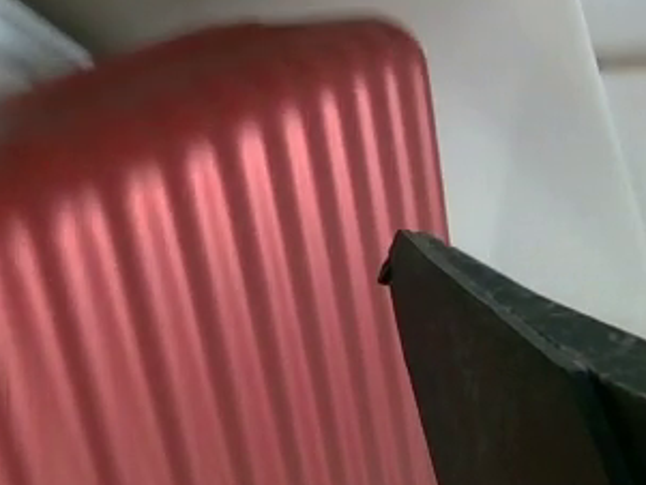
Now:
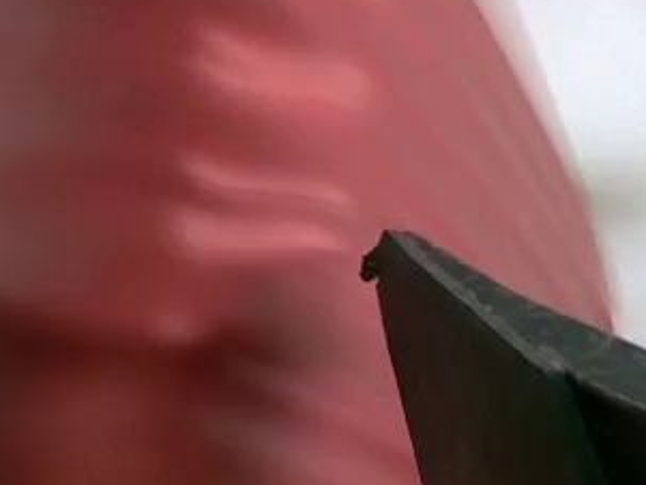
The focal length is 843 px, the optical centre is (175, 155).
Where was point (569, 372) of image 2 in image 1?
on the gripper
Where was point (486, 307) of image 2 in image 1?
on the gripper
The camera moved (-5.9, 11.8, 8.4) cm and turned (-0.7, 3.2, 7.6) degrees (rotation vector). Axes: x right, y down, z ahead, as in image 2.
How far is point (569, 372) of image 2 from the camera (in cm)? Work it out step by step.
Match in image 1: it moves with the camera, so can't triangulate
Depth ≈ 8.3 cm
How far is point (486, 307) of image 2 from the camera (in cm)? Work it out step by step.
Match in image 1: it moves with the camera, so can't triangulate
Depth ≈ 10.3 cm
